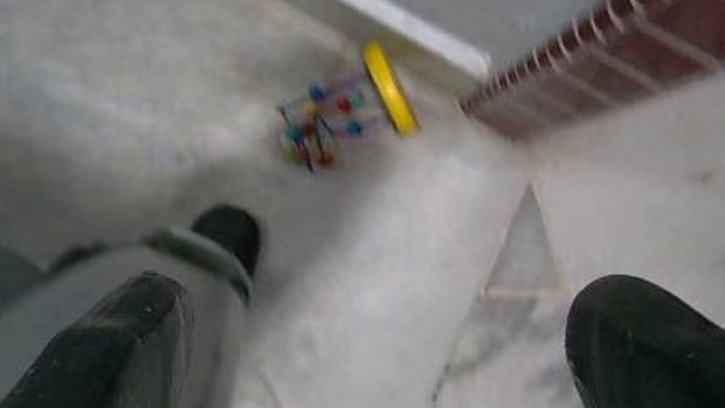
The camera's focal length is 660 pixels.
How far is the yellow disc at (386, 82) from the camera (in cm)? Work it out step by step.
True size ≈ 8.0 cm
Endpoints: (367, 43), (410, 132)
Size in pixels = sqrt((410 - 367)^2 + (132 - 43)^2) = 99 px
Distance from the camera = focal length * true size / size in pixels = 660 * 8.0 / 99 = 53.3 cm
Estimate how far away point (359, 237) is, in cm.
62.9
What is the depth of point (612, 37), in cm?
32.4
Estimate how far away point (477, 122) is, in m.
0.617
